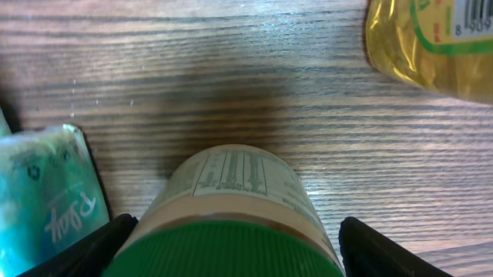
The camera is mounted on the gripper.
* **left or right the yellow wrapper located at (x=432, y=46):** Right.
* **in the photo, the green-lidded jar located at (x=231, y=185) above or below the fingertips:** Above.
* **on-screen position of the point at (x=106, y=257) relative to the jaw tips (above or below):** Below.
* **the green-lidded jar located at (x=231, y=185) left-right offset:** Left 4 millimetres.
